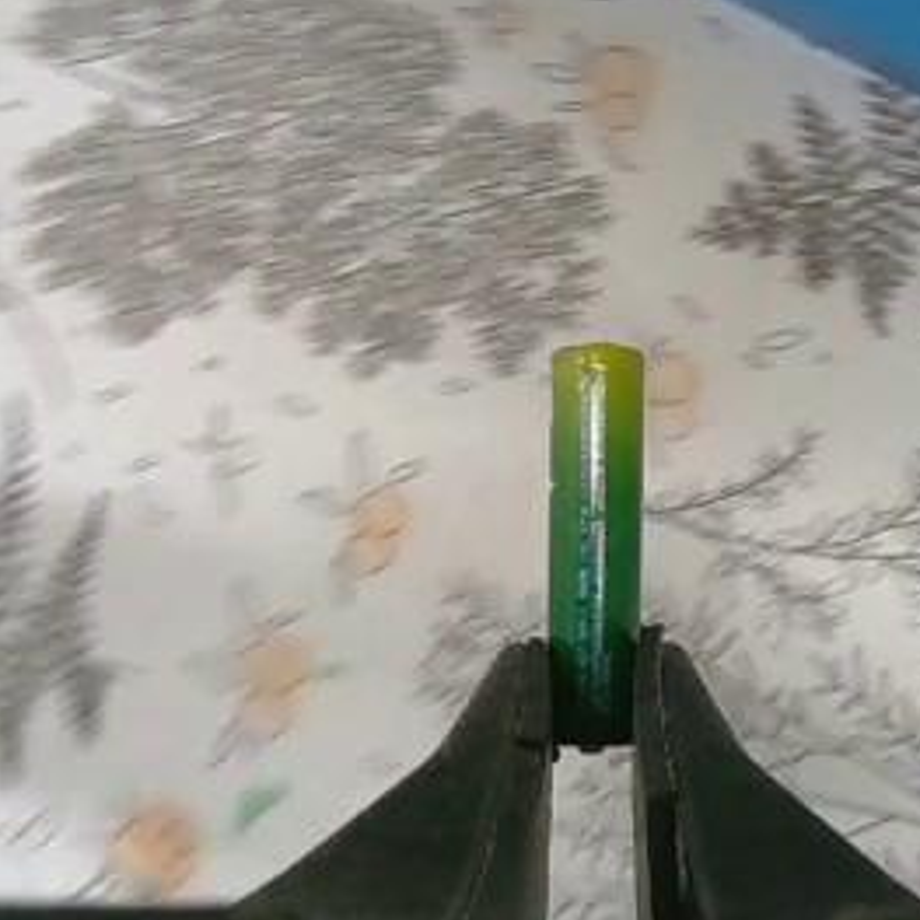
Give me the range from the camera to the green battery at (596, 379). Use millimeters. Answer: 145 millimeters
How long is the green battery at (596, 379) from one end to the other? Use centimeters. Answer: 4.2 centimeters
